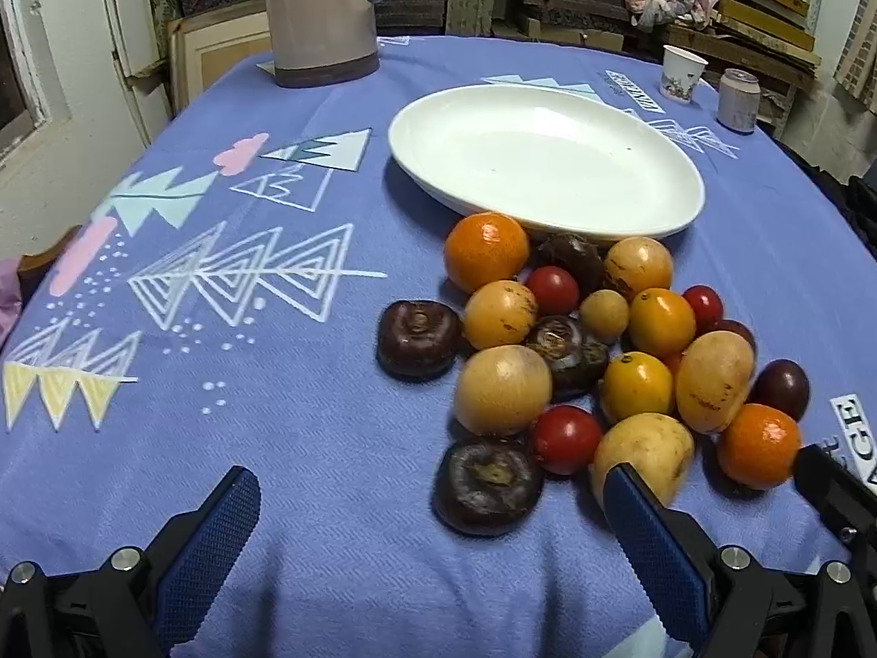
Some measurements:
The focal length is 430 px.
For a person standing where the camera is and facing the same way, which hand, right or left, is nearer to the paper cup?
=> Right.
If the image were displayed upside down on a monitor, which of the yellow fruit at [638, 384] or the paper cup would a viewer see further up the screen?
=> The yellow fruit.
Using column numbers that increase to the right, is the column of the paper cup the bigger number compared with the dark fruit at [487, 481]?
=> Yes.
If this photo were placed immediately to the right of another photo, would the yellow fruit at [638, 384] be closer to the join than to this photo's outer edge?
=> No.
Which side of the dark fruit at [487, 481] is the inner side, facing the yellow fruit at [638, 384], in the image, left or right?
=> Right.
If the dark fruit at [487, 481] were put where the paper cup is and the paper cup where the dark fruit at [487, 481] is, would the paper cup be moving toward the camera?
=> Yes.
